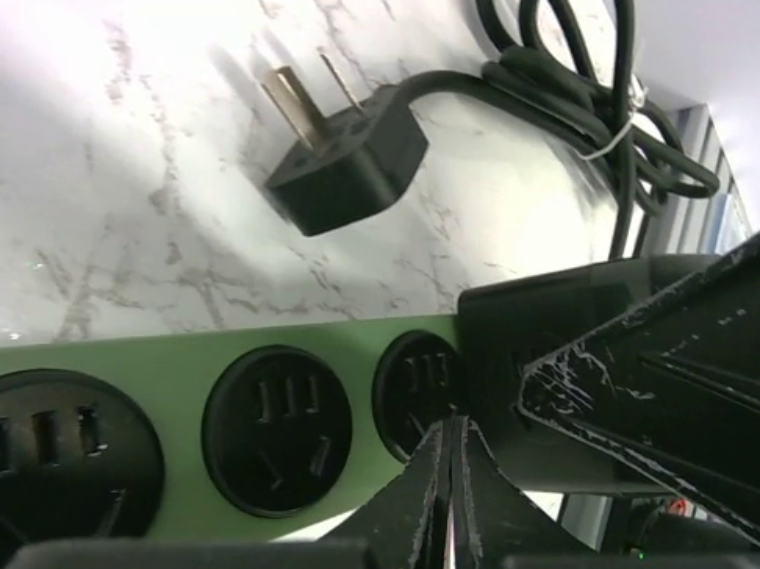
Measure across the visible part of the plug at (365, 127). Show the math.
Real size: about 3.6 cm
Edge pixels: (285, 156), (410, 112)
Size in the image = sqrt((410 - 285)^2 + (156 - 112)^2) = 133 px
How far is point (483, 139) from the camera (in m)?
0.234
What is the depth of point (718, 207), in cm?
44.6
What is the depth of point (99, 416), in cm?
10.2
